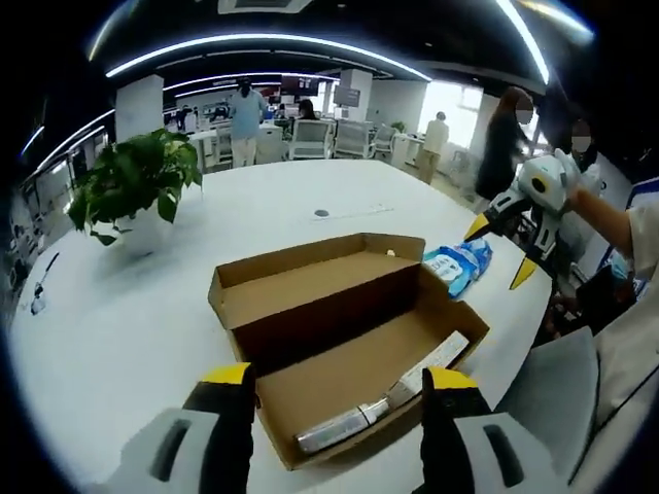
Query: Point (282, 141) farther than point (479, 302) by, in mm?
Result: 2044
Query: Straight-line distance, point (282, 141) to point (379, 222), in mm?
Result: 2564
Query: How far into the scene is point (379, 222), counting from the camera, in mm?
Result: 590
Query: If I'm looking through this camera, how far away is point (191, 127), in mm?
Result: 3135
